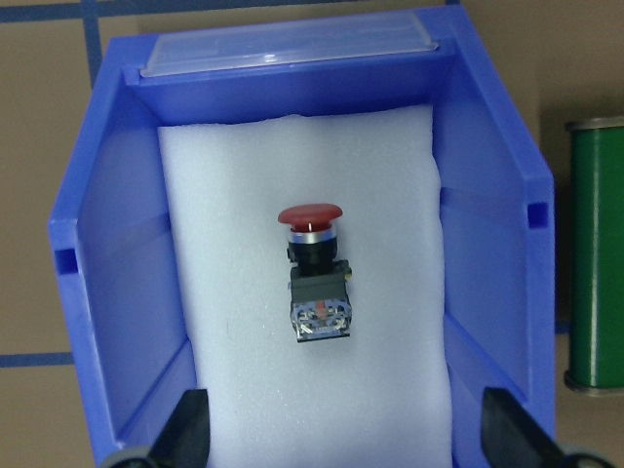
### Let me know the depth of the spot at [576, 142]. Give it in millimetres. Number only.
251

### Check whether the distance from the camera to the spot at [518, 273] is below 400 millimeters.
Yes

### how far away is the spot at [116, 226] from the camera in this shot
Give it in millimetres. Number only.
217

### What distance is the spot at [196, 235] from the camera at? Give it in millimetres. Number only.
286

### Identify whichever of the spot at [88, 116] and the spot at [326, 200] lies farther from the camera.
spot at [326, 200]

### Tell me the distance from the viewpoint to the spot at [214, 360]. Give it in millimetres. Number only.
300

### what is distance between the spot at [214, 360] and the spot at [518, 273]
Give it in millimetres. Number only.
199

